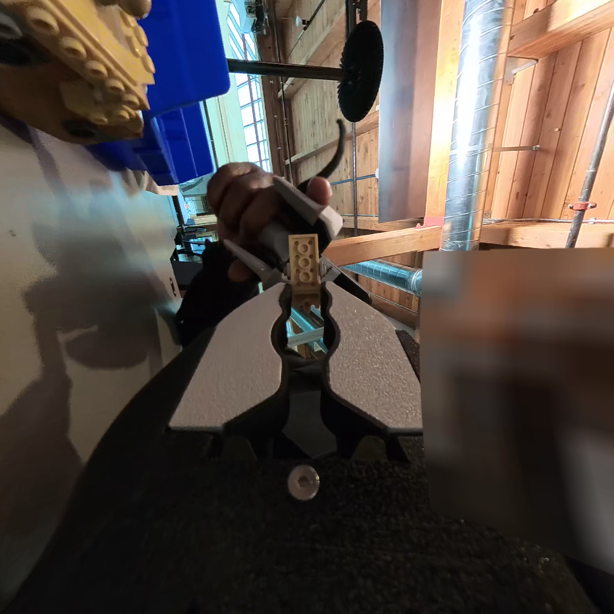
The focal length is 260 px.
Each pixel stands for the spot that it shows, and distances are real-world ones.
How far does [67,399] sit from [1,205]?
72 millimetres

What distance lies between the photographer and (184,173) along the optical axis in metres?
0.34

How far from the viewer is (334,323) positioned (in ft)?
0.32

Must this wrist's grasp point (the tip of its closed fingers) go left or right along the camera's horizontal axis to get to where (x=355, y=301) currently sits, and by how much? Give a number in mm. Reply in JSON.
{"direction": "right", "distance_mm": 21}

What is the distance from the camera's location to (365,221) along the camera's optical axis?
3724 mm

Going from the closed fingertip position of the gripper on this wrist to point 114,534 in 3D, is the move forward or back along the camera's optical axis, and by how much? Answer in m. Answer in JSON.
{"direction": "back", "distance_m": 0.101}

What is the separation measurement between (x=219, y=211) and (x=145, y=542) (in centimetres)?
22.9

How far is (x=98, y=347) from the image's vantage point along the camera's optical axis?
13.2 centimetres

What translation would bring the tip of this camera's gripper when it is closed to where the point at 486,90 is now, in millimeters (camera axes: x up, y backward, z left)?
(1294, -1413, -1085)

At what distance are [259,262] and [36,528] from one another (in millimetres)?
153

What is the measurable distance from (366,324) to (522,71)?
306.0 centimetres

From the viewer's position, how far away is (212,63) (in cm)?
16.7

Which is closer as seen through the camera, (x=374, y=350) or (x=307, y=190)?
(x=374, y=350)

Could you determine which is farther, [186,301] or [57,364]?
[186,301]

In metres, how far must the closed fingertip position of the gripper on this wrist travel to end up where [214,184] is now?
0.14

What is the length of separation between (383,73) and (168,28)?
237.1cm

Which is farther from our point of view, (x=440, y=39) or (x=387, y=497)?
(x=440, y=39)

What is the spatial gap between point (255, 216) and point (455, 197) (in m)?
2.08

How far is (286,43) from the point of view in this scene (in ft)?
15.82

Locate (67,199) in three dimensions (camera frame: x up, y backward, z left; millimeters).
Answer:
(58, -139, 129)

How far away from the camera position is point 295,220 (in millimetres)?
203

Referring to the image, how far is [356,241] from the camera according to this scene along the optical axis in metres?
1.99

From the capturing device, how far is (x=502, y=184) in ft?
7.38

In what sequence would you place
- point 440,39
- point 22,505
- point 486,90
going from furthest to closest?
point 440,39 → point 486,90 → point 22,505

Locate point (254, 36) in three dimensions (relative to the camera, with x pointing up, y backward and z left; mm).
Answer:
(4951, -4717, 969)

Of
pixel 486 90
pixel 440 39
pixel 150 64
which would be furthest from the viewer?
pixel 440 39

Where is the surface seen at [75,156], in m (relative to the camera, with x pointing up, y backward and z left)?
(0.096, -0.164, 0.148)
